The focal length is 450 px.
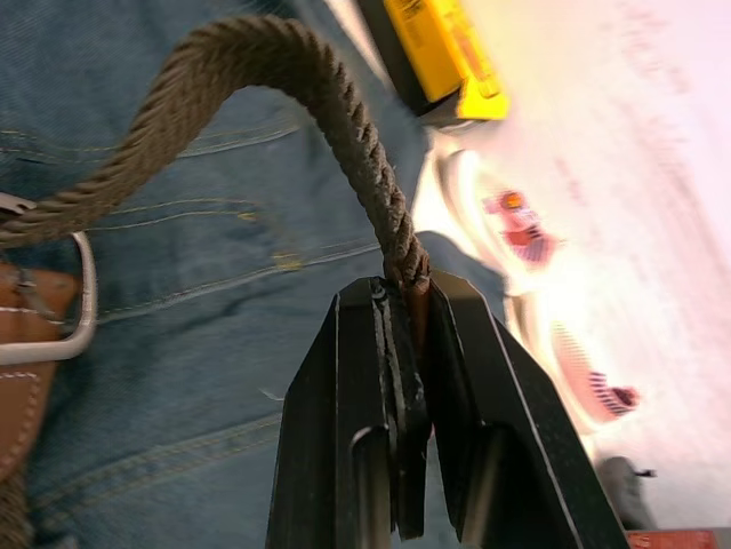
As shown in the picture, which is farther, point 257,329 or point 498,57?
point 498,57

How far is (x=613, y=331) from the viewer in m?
0.547

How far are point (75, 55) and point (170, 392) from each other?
0.528 ft

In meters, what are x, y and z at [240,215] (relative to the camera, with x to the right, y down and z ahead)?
(-0.066, -0.026, 0.237)

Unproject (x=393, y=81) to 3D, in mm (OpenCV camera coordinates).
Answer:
(31, -212, 520)

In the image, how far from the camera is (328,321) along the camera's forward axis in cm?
7.3

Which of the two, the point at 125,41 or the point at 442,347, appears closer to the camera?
the point at 442,347

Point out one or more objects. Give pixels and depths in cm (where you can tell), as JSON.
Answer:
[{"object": "braid", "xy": [344, 125]}, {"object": "buckle", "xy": [74, 307], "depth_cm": 15.4}]

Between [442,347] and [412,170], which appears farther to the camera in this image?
[412,170]

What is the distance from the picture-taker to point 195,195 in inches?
8.70

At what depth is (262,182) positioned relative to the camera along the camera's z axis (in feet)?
0.872

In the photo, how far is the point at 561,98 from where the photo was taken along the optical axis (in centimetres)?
55.3

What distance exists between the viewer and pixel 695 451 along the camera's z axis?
20.19 inches

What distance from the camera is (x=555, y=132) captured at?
0.561 meters

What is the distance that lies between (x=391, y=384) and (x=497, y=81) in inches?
22.75

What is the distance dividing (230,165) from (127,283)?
0.097m

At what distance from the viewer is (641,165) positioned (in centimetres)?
51.9

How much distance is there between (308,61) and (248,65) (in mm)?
12
